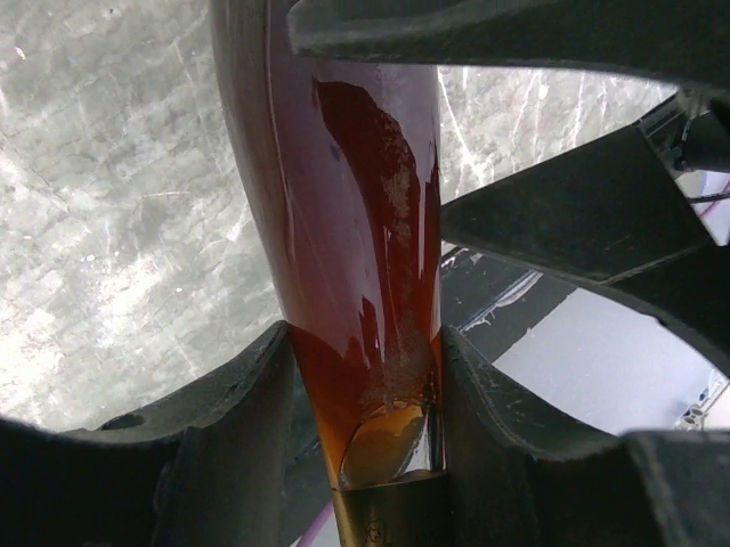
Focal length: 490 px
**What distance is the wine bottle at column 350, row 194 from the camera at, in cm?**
12.4

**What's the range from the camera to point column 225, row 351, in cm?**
29.3

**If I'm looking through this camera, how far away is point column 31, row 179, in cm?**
22.1

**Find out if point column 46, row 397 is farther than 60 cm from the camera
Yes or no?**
no

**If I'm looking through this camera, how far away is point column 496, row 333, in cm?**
41.5

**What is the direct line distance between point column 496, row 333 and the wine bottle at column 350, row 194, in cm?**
32.1

